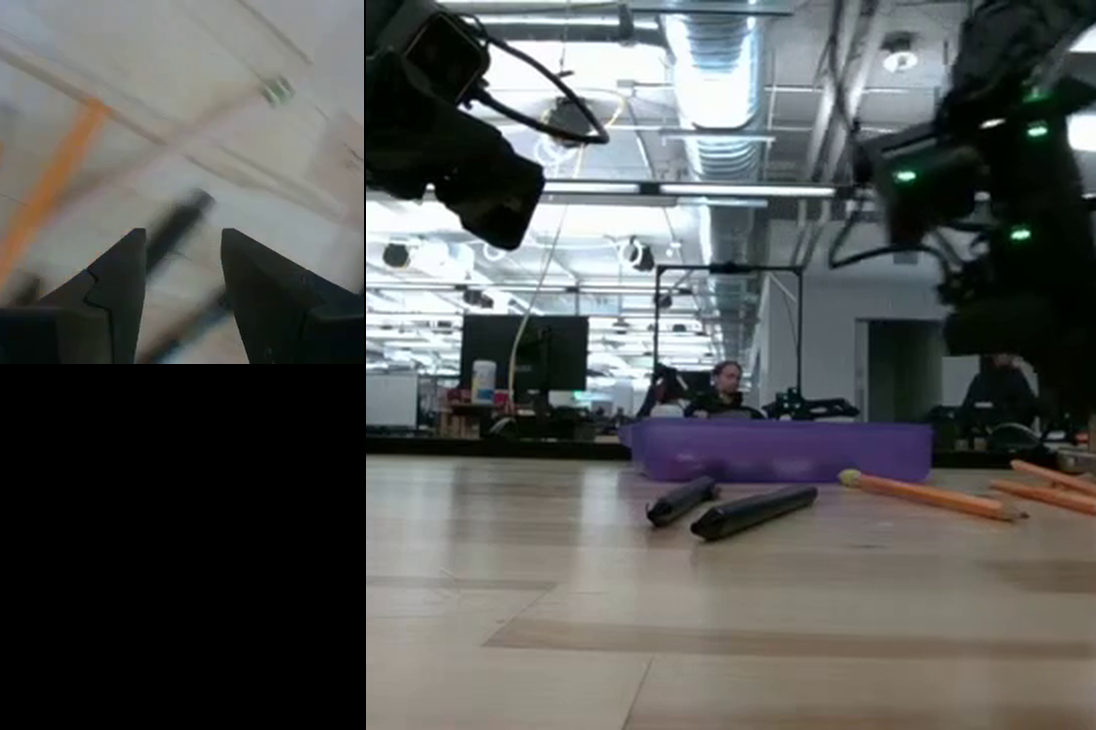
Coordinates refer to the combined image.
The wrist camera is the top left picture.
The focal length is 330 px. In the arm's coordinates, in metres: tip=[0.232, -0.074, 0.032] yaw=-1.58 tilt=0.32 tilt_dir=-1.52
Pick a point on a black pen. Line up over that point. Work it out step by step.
Black pen: pixel (173, 229)
Going straight down, the gripper lands at: (144, 190)
Error right in the image ~ 0.014 m
Error up in the image ~ -0.021 m
Image right, in the arm's axes = (cos(yaw), sin(yaw)) = (cos(-1.58), sin(-1.58)) = (-0.009, -1.000)
Image up, in the arm's axes = (-sin(yaw), cos(yaw)) = (1.000, -0.009)
Move = error right * image right + error up * image up = 0.014 * (-0.009, -1.000) + (-0.021) * (1.000, -0.009) = (-0.021, -0.014) m
New position = tip + move = (0.232, -0.074) + (-0.021, -0.014) = (0.211, -0.088) m
Distance to move = sqrt((-0.021)**2 + (-0.014)**2) = 0.025 m
Lined up before moving (within 0.02 m)? 0.025 >= 0.02, so no
